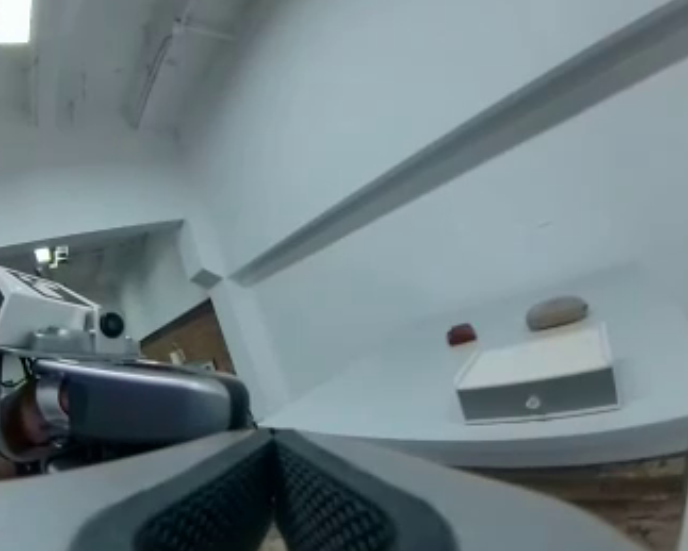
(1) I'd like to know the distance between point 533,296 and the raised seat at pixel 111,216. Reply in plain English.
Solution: I don't see the raised seat anywhere in the frame.
